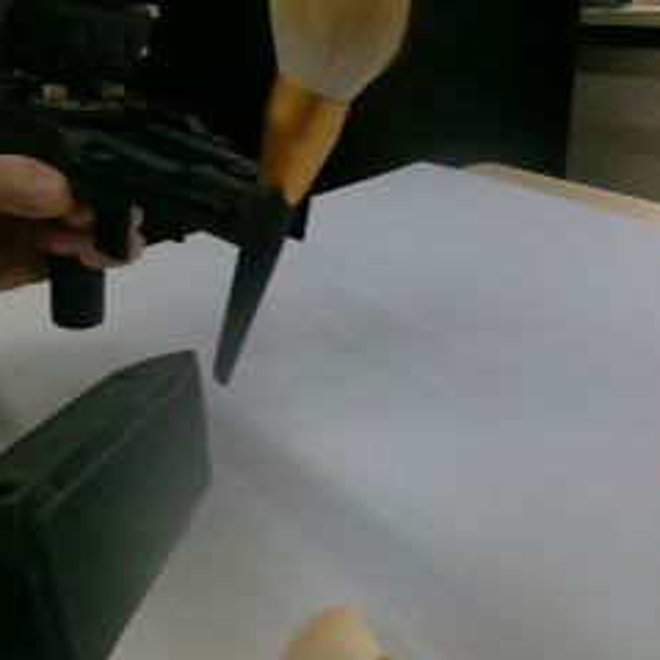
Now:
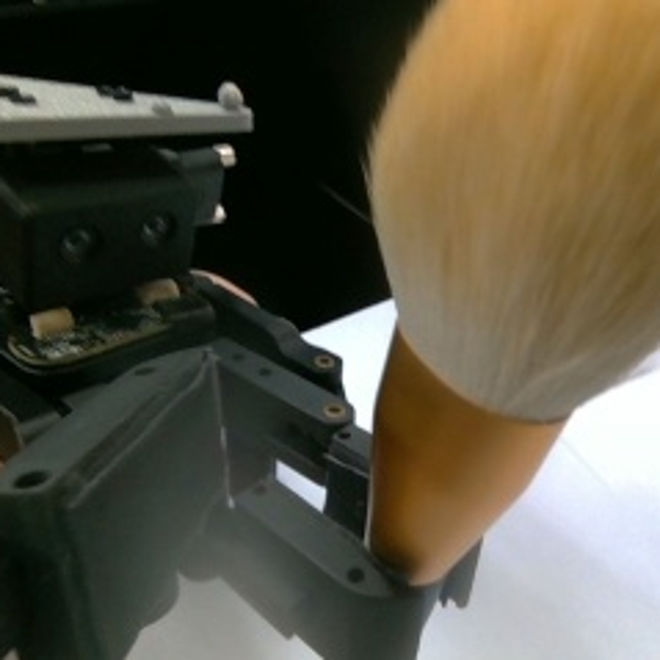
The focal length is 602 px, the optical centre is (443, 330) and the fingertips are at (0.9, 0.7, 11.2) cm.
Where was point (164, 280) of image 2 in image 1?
[114, 83]
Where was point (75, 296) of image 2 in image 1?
[69, 79]
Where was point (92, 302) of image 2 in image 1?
[77, 85]
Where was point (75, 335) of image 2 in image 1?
[69, 101]
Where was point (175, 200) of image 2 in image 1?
[133, 26]
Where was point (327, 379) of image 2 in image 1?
[224, 145]
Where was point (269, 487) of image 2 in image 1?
[200, 172]
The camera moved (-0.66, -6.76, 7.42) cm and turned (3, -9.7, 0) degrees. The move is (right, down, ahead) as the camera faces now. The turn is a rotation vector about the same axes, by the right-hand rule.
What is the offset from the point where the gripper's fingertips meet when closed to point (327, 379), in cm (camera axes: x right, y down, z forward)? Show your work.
Match in image 1: (224, 145)
Lens distortion: small
With the camera's turn undone = (224, 145) rotated by (-3, 9.7, 0) degrees = (336, 186)
Shift in y = 186 − 379 = -193 px
Pixels from centre = 186 − 330 = -144 px
Depth = (focal length × move down − pixels from centre × move ahead) ÷ shift = (602 × (-6.76) − (-144) × 7.42) ÷ (-193) = (-4069.52 − (-1068.48)) ÷ (-193) = -3001.04 ÷ (-193) = 15.5 cm
Right of the camera = (x − centre x) × depth ÷ focal length = (327 − 443) × 15.5 ÷ 602 = -3.0 cm
Down from the camera = (y − centre y) × depth ÷ focal length = (379 − 330) × 15.5 ÷ 602 = 1.3 cm
From the fingertips = (right, down, depth) − fingertips = (-3.0, 1.3, 15.5) − (0.9, 0.7, 11.2) = (-3.9, 0.6, 4.3) cm
Is that point where the fingertips would close? no
